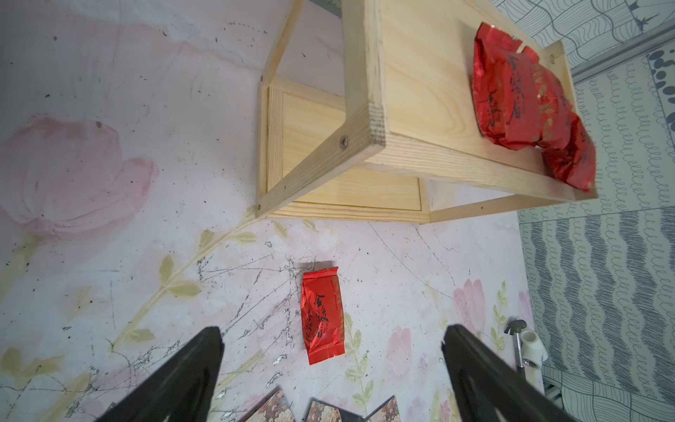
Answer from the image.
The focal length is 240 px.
the red foil sachet at (x=322, y=299) width (real):
54 mm.
